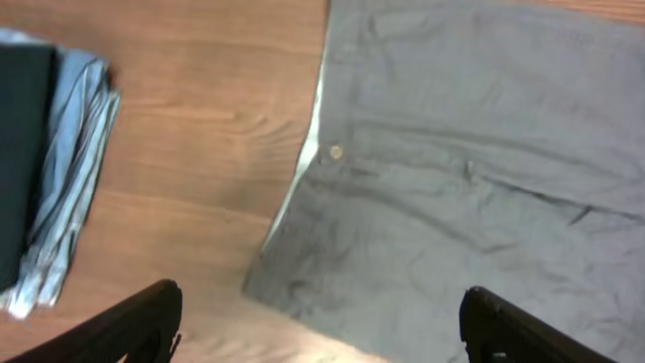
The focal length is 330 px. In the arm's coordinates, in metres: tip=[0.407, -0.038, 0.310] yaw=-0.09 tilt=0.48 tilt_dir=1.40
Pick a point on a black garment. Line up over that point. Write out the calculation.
Black garment: pixel (25, 61)
Where the gripper would land: (313, 216)
Offset right in the picture ≈ -0.278 m
Offset up in the picture ≈ 0.156 m
Picture right, in the arm's axes = (cos(yaw), sin(yaw)) = (cos(-0.09), sin(-0.09)) = (0.996, -0.090)
Picture up, in the arm's axes = (-sin(yaw), cos(yaw)) = (0.090, 0.996)
Move = offset right * picture right + offset up * picture up = -0.278 * (0.996, -0.090) + 0.156 * (0.090, 0.996) = (-0.263, 0.180) m
New position = tip + move = (0.407, -0.038) + (-0.263, 0.180) = (0.144, 0.142) m
Distance to move = sqrt((-0.263)^2 + 0.180^2) = 0.319 m
Already lined up (within 0.02 m)? 0.319 >= 0.02, so no
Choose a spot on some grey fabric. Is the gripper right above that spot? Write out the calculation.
Grey fabric: pixel (86, 100)
Where the gripper would land: (313, 216)
Offset right in the picture ≈ -0.254 m
Offset up in the picture ≈ 0.131 m
Picture right, in the arm's axes = (cos(yaw), sin(yaw)) = (cos(-0.09), sin(-0.09)) = (0.996, -0.090)
Picture up, in the arm's axes = (-sin(yaw), cos(yaw)) = (0.090, 0.996)
Move = offset right * picture right + offset up * picture up = -0.254 * (0.996, -0.090) + 0.131 * (0.090, 0.996) = (-0.241, 0.153) m
New position = tip + move = (0.407, -0.038) + (-0.241, 0.153) = (0.166, 0.115) m
Distance to move = sqrt((-0.241)^2 + 0.153^2) = 0.285 m
Lined up (within 0.02 m)? 0.285 >= 0.02, so no
